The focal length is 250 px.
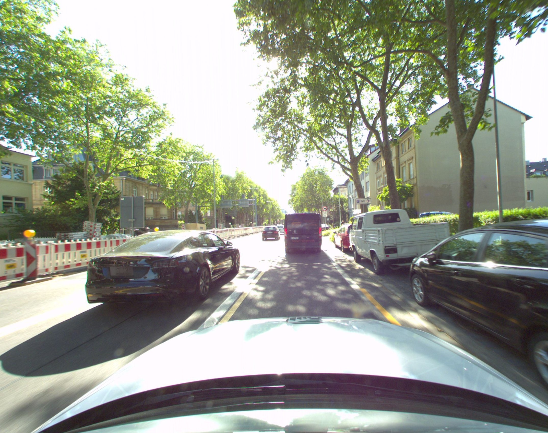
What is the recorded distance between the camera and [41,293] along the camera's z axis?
6.37 metres

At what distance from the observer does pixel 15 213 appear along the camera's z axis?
26433mm

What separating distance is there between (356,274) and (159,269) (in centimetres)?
537

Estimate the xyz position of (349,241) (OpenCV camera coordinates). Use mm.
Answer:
(3261, 1051, 10157)

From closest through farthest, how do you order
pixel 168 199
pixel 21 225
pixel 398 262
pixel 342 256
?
pixel 398 262
pixel 342 256
pixel 21 225
pixel 168 199

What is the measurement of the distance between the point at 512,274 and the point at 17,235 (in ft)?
109

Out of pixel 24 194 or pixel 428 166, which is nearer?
pixel 428 166

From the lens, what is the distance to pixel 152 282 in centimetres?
418

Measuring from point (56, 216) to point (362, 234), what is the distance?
1315 inches

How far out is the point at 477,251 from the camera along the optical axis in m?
2.75

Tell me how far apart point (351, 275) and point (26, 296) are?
308 inches

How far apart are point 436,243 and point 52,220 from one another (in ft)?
113

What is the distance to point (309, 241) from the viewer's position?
12.7 m

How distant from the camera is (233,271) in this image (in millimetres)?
7638

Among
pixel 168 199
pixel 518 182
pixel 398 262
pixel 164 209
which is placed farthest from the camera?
pixel 164 209

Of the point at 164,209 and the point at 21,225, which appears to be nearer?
the point at 21,225

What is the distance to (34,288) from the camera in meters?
7.00

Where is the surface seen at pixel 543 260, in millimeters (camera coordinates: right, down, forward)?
(2408, 384, 1965)

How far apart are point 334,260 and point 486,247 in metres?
7.50

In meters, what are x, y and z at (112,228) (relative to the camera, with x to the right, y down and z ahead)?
(-22.49, 1.70, 37.57)

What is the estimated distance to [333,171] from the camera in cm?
2473

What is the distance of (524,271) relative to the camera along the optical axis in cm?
204

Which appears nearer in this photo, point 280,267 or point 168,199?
point 280,267
